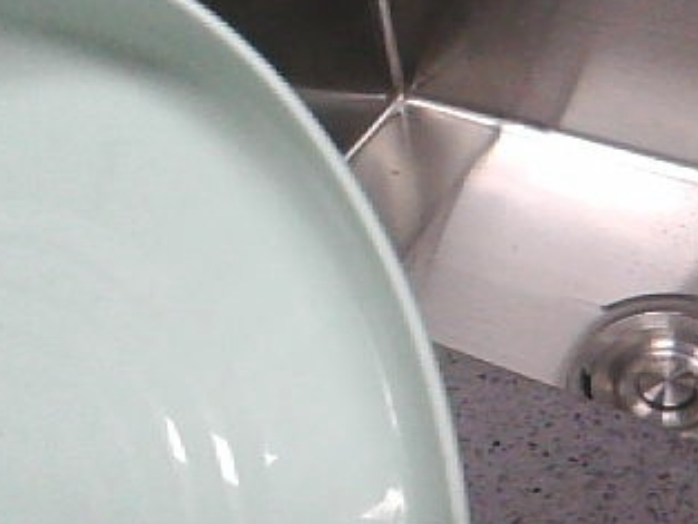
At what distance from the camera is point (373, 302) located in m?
0.156

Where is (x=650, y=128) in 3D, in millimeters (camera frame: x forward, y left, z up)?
(665, -184, 82)

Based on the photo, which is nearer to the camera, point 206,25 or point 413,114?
point 206,25

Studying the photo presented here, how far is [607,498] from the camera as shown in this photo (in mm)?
309

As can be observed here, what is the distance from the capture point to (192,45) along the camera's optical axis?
172 millimetres

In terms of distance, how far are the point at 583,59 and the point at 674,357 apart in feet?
0.656

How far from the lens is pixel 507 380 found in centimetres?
34.6

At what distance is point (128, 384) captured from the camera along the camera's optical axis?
6.60 inches

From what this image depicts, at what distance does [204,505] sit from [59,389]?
1.21 inches

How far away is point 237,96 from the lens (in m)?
0.171

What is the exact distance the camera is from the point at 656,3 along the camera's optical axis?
0.610 m

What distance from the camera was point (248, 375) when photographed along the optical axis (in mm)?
162

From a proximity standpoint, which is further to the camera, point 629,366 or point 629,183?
point 629,183

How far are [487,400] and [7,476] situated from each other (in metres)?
0.196

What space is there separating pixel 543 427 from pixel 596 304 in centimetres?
29.2

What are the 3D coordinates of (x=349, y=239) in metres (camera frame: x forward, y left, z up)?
(0.159, 0.000, 0.003)

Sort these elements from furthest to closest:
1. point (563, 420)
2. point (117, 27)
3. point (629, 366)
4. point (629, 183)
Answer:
point (629, 183), point (629, 366), point (563, 420), point (117, 27)

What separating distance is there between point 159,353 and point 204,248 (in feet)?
0.056

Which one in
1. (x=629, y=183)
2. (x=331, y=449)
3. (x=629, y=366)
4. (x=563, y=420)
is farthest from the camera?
(x=629, y=183)

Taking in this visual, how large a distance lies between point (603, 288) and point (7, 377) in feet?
1.590

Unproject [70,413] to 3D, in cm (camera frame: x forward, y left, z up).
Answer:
(16.9, 4.1, -2.3)

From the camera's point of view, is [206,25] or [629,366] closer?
[206,25]

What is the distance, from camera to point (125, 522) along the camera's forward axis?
0.161 m
